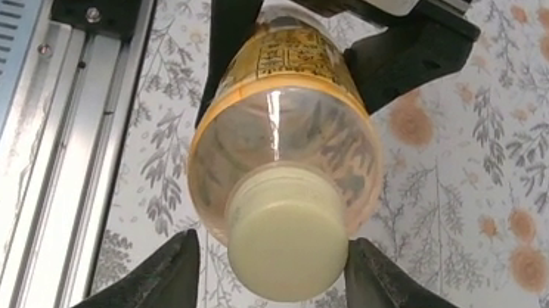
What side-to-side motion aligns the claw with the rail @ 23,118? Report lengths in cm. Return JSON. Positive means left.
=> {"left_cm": 20.1}
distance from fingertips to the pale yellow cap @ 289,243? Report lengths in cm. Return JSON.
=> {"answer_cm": 1.2}
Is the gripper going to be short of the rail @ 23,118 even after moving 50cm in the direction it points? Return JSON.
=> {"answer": false}
